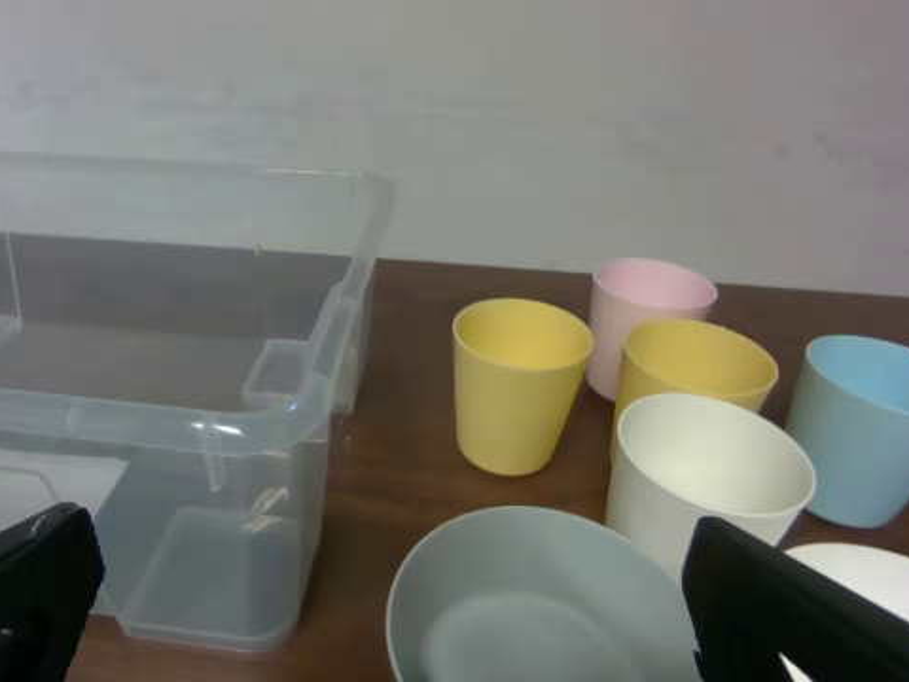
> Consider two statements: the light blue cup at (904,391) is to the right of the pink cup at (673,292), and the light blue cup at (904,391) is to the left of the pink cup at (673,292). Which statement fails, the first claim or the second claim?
the second claim
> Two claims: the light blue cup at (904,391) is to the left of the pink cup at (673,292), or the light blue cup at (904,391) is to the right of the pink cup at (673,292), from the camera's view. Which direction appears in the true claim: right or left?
right
